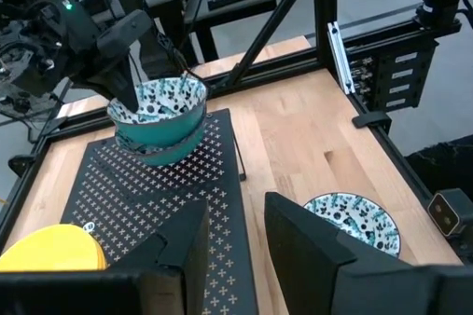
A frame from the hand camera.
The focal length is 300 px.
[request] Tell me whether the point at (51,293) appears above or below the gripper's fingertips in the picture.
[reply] below
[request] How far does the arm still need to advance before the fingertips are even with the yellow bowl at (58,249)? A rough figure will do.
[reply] approximately 13 cm
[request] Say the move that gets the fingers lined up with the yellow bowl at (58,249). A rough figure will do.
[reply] left 14 cm, down 12 cm
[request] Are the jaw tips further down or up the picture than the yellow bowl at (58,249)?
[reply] up
